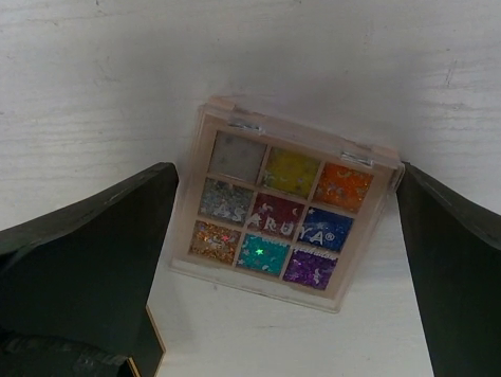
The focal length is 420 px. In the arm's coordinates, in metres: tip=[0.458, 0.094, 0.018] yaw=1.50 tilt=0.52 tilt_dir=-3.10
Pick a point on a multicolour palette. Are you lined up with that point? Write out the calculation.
Multicolour palette: pixel (278, 221)
Going straight down, the gripper lands at: (285, 175)
Error right in the image ≈ -0.003 m
Error up in the image ≈ -0.019 m
Image right, in the arm's axes = (cos(yaw), sin(yaw)) = (cos(1.50), sin(1.50)) = (0.071, 0.997)
Image up, in the arm's axes = (-sin(yaw), cos(yaw)) = (-0.997, 0.071)
Move = error right × image right + error up × image up = -0.003 × (0.071, 0.997) + (-0.019) × (-0.997, 0.071) = (0.019, -0.004) m
Target = tip + move = (0.458, 0.094) + (0.019, -0.004) = (0.477, 0.090) m
Distance to move = √(0.019² + (-0.004)²) = 0.019 m
Lined up (within 0.02 m)? 0.019 < 0.02, so yes
